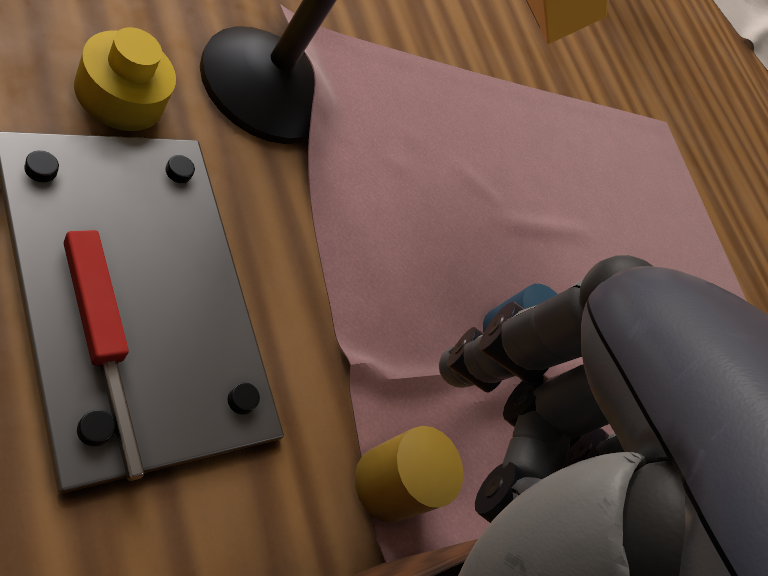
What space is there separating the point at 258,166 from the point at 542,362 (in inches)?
15.54

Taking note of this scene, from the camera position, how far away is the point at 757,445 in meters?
0.083

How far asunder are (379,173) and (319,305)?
0.490ft

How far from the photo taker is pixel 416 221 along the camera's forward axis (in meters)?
0.586

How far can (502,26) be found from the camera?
80.9 centimetres

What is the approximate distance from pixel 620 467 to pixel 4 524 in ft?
1.111

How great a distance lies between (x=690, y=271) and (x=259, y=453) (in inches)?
22.66

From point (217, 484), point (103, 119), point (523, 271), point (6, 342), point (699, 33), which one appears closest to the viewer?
point (6, 342)

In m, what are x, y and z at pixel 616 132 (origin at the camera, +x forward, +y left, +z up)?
(0.842, -0.283, 0.189)

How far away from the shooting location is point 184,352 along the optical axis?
0.418m

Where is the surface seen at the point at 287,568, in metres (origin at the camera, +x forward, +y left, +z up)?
(0.402, 0.056, -0.163)

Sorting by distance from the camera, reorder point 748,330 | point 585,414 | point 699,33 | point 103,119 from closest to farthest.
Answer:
point 748,330 < point 585,414 < point 103,119 < point 699,33

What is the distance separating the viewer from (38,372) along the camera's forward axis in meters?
0.370

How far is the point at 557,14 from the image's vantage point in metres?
0.523

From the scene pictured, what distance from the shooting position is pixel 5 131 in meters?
0.427

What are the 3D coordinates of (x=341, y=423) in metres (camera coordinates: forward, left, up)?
(0.463, 0.028, -0.091)

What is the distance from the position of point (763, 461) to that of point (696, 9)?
4.293 feet

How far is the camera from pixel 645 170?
83.9 cm

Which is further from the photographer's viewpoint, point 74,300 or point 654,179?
point 654,179

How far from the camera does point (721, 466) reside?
84 mm

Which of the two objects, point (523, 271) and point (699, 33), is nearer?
point (523, 271)

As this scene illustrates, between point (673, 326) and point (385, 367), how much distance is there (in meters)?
0.394
